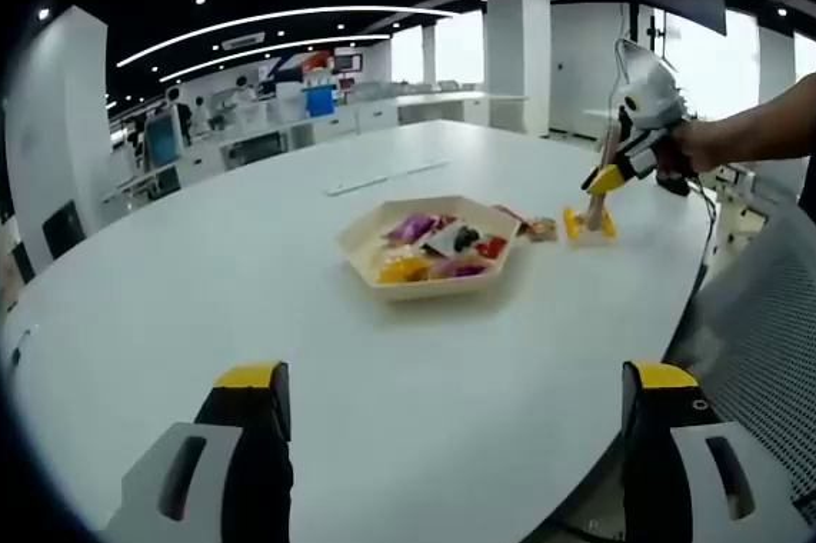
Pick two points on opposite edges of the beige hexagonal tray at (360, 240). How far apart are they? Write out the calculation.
True span: about 20.8 cm
Edge pixels: (344, 254), (514, 240)
Apparent span = sqrt((514 - 344)^2 + (254 - 240)^2) = 171 px
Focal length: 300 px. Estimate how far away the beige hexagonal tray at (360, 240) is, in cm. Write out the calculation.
Distance = focal length * true span / apparent span = 300 * 20.8 / 171 = 36.5 cm
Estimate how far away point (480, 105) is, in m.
3.23
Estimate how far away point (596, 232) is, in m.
0.38
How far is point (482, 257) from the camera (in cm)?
34.2
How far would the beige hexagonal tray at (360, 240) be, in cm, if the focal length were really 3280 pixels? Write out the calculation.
Distance = focal length * true span / apparent span = 3280 * 20.8 / 171 = 399.0 cm
